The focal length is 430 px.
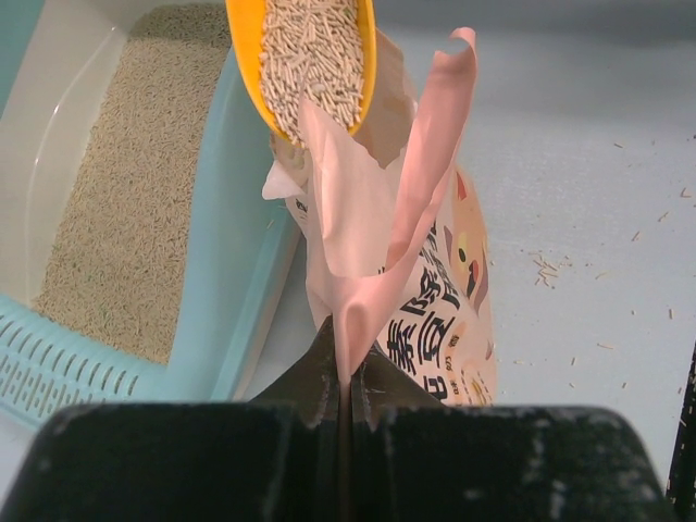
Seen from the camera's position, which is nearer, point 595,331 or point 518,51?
point 595,331

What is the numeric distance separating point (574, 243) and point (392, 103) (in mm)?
257

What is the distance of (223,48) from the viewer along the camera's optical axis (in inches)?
17.89

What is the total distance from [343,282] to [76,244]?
1.605ft

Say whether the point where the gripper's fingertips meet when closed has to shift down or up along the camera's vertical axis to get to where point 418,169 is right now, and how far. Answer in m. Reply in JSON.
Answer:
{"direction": "up", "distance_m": 0.041}

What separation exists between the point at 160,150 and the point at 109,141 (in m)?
0.072

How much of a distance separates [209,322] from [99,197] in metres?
0.279

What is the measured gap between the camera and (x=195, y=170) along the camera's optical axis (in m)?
0.445

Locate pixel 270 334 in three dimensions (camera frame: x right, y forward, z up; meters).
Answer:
(-0.079, 0.410, -0.068)

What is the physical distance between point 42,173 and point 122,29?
0.611ft

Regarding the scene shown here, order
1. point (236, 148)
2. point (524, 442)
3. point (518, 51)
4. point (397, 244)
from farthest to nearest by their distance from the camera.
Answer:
1. point (518, 51)
2. point (236, 148)
3. point (397, 244)
4. point (524, 442)

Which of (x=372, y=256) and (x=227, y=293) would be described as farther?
(x=227, y=293)

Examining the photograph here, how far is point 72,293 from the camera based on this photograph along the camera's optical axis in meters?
0.469

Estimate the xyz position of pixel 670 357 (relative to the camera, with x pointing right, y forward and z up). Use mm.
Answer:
(248, 328, -72)

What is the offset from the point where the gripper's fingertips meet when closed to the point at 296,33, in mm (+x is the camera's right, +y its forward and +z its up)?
(-19, 13, 106)

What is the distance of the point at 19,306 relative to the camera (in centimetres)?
38.9

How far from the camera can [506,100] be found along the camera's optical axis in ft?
1.240

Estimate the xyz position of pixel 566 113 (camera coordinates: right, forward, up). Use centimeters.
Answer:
(18.5, 36.4, 13.0)

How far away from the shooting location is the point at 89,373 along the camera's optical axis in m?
0.344

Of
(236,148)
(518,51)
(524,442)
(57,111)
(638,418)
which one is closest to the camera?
(524,442)

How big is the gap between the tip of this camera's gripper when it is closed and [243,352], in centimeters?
19.4

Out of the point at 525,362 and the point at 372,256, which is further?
the point at 525,362

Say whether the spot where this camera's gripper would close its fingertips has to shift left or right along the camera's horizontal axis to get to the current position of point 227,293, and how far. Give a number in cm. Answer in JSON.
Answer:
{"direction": "left", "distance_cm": 8.7}

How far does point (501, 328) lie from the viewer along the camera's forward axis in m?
0.361

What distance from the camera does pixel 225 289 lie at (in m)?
0.301

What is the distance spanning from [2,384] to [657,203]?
0.564 meters

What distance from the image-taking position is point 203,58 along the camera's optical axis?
1.506 feet
